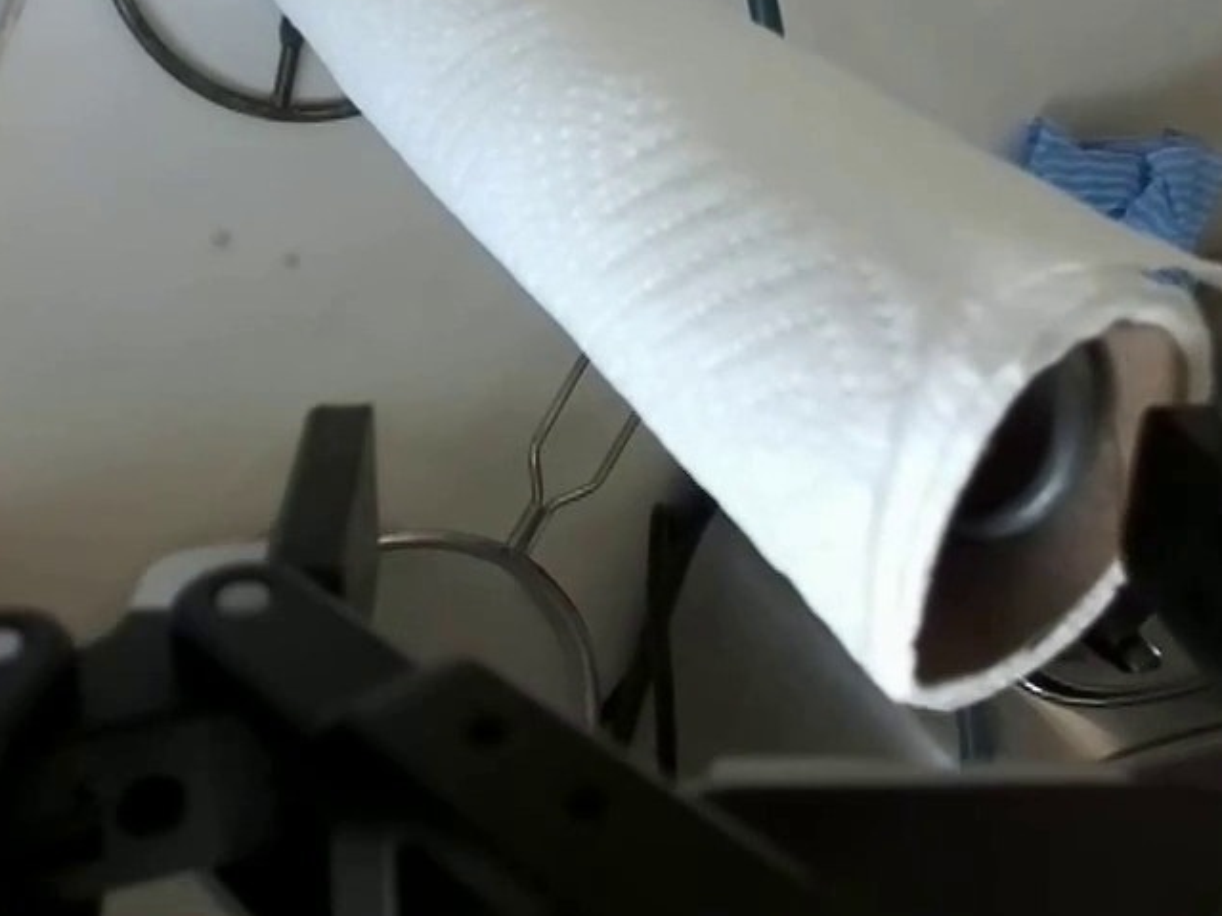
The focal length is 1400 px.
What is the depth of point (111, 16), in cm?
37.4
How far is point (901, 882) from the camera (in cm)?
8.7
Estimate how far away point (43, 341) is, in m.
0.41
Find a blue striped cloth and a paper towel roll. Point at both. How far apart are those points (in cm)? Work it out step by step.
Blue striped cloth: pixel (1150, 182), depth ≈ 52.9 cm
Paper towel roll: pixel (565, 71), depth ≈ 22.5 cm
Offset across the image ≈ 23.6 cm
Depth offset = 52.9 - 22.5 = 30.4 cm
Total distance = sqrt(offset across the image^2 + depth offset^2) = sqrt(23.6^2 + 30.4^2) = 38.5 cm
